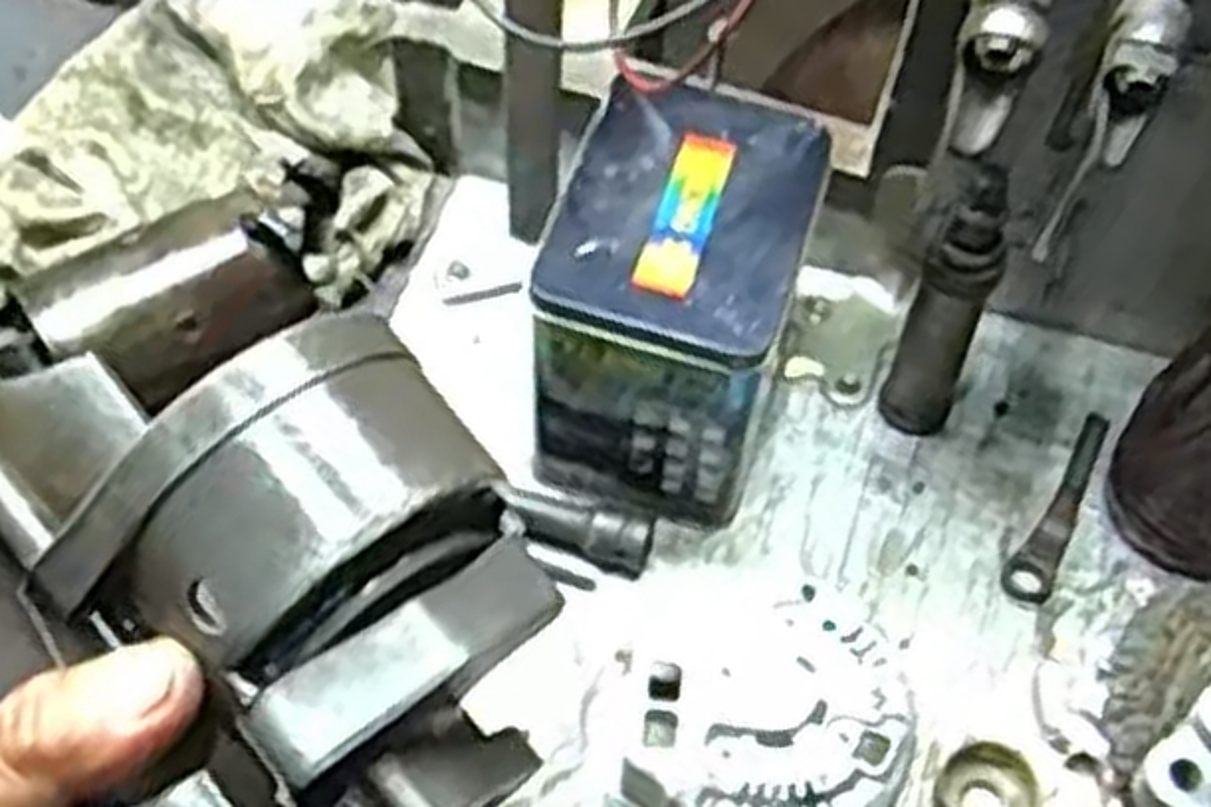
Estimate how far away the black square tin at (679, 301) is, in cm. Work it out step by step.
Edges: (717, 86), (605, 494)
Actual size across the line of sight: about 17.3 cm
Size in the image = sqrt((717 - 605)^2 + (494 - 86)^2) = 423 px
Focal length: about 1560 px
Distance from the camera = focal length * actual size / size in the image = 1560 * 17.3 / 423 = 63.8 cm
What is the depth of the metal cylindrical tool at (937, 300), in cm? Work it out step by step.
Edges: (1000, 166), (899, 432)
Actual size across the line of sight: about 11.7 cm
Size in the image = sqrt((1000 - 899)^2 + (432 - 166)^2) = 285 px
Distance from the camera = focal length * actual size / size in the image = 1560 * 11.7 / 285 = 64.0 cm
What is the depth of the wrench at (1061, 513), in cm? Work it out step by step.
Edges: (1088, 414), (1022, 603)
Actual size across the line of sight: about 8.6 cm
Size in the image = sqrt((1088 - 1022)^2 + (603 - 414)^2) = 200 px
Distance from the camera = focal length * actual size / size in the image = 1560 * 8.6 / 200 = 67.1 cm
